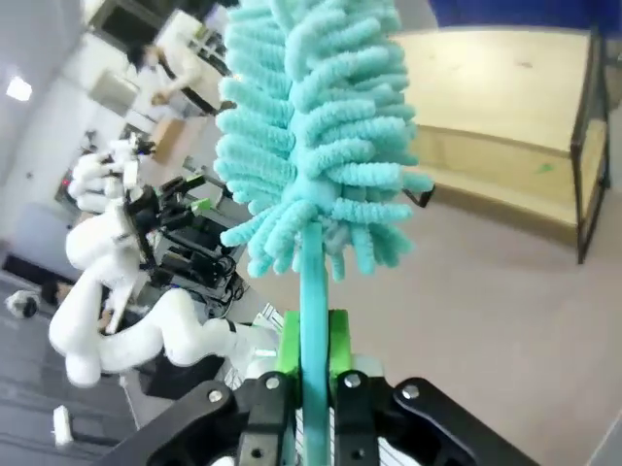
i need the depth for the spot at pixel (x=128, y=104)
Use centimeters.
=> 534.0
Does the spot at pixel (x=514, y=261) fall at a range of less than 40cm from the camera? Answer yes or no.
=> no
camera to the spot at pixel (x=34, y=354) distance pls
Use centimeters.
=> 325.8
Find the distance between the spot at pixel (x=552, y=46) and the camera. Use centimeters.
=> 33.2
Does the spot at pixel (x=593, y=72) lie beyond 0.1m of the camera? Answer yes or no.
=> yes
